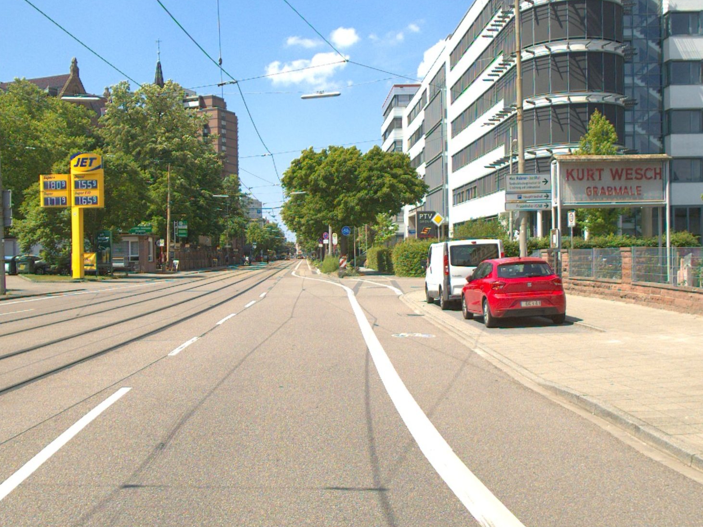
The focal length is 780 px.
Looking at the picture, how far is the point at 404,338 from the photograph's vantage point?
15225 mm

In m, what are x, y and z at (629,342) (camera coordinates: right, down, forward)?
(4.52, 1.23, 12.89)

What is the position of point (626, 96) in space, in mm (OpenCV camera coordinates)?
(17135, -9936, 49045)

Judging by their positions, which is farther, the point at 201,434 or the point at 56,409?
the point at 56,409

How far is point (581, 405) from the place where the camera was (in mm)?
8357

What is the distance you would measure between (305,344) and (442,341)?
263 cm

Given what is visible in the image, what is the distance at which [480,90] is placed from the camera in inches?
2469

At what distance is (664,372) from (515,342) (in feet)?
14.2

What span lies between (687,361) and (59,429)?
7.94 metres

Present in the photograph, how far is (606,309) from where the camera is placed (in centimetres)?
1888

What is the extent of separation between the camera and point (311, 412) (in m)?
7.78

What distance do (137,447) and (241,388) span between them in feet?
9.54

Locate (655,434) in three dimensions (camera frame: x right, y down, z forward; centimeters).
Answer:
(257, 138, 669)

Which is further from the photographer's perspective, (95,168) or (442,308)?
(95,168)

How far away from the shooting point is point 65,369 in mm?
10794

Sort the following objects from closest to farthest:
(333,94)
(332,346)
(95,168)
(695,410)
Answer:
(695,410), (332,346), (333,94), (95,168)

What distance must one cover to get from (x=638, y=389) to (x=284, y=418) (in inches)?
156

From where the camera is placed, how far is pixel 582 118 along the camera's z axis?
49.3 m

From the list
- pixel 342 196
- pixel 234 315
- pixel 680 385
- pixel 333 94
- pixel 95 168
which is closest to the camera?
pixel 680 385

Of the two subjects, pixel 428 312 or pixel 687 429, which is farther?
pixel 428 312

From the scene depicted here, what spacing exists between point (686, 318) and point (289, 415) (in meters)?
10.9

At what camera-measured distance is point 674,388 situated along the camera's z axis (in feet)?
28.4

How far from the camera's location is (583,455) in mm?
6142
